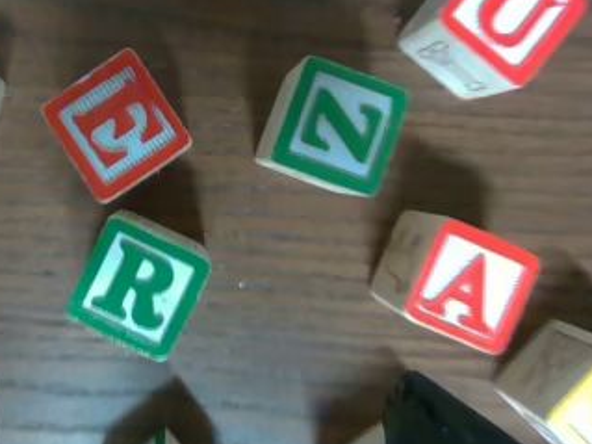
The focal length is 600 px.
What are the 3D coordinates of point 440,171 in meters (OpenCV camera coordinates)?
(0.044, -0.016, 0.200)

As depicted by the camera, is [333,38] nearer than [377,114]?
No

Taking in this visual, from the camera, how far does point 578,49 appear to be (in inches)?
8.09

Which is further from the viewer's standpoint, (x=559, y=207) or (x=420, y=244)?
(x=559, y=207)

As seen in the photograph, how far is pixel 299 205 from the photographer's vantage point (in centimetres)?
19.2

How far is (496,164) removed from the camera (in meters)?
0.20

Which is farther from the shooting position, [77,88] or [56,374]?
[56,374]

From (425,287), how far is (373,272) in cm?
3.0

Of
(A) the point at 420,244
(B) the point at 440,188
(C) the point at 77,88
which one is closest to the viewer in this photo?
(C) the point at 77,88

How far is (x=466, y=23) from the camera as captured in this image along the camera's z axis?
0.544ft

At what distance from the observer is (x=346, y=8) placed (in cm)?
18.9

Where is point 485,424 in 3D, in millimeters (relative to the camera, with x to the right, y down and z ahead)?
(23, 25, 82)

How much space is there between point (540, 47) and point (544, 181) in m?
0.05

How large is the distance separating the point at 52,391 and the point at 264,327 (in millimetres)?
69

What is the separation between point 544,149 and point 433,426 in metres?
0.14

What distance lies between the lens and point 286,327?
0.636 feet

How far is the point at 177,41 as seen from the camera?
180mm

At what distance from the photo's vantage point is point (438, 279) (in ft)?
0.56

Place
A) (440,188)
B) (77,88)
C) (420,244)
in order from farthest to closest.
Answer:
(440,188) → (420,244) → (77,88)

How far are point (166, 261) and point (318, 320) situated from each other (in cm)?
6.1

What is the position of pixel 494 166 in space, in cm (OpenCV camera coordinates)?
(6.1, -1.8, 20.3)

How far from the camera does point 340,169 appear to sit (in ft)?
0.53

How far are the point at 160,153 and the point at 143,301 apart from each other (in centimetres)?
3.9
